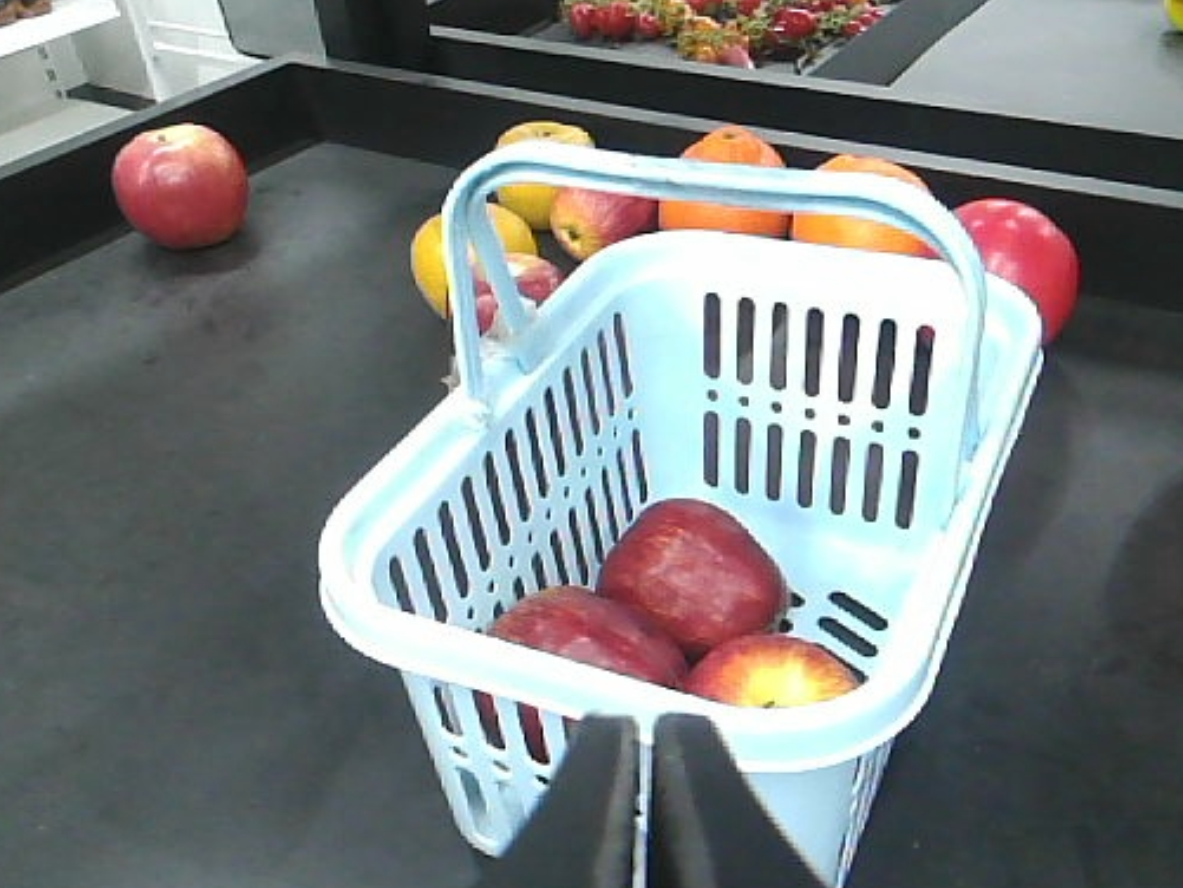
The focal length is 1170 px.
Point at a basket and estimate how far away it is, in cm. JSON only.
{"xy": [832, 393], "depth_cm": 54.4}
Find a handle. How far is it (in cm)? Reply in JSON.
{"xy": [900, 204], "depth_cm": 33.4}
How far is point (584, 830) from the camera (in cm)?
9.1
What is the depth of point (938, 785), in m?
0.48
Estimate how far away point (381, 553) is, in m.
0.40
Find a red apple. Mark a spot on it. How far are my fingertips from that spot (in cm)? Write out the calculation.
Where the fingertips would meet: pixel (639, 797), depth ≈ 12.0 cm
Red apple: pixel (178, 178), depth ≈ 87.2 cm
Forward = object depth - fingertip depth = 87.2 - 12.0 = 75.2 cm
Right of the fingertips ≈ -33.9 cm
Down from the fingertips ≈ -27.2 cm
Total distance = sqrt(forward^2 + right^2 + down^2) = sqrt(75.2^2 + (-33.9)^2 + (-27.2)^2) = 86.9 cm
